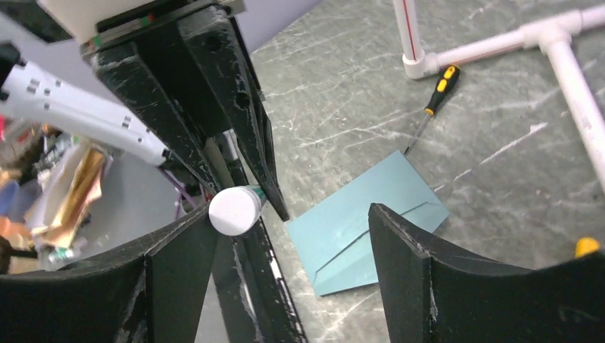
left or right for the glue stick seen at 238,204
left
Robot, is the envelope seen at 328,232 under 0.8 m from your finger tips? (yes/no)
yes
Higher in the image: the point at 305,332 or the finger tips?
the finger tips
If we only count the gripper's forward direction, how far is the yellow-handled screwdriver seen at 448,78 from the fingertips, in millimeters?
about 329 mm
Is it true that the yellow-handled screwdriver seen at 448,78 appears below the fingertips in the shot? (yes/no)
no
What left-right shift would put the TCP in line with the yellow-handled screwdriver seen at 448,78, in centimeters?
right: 21.8 cm
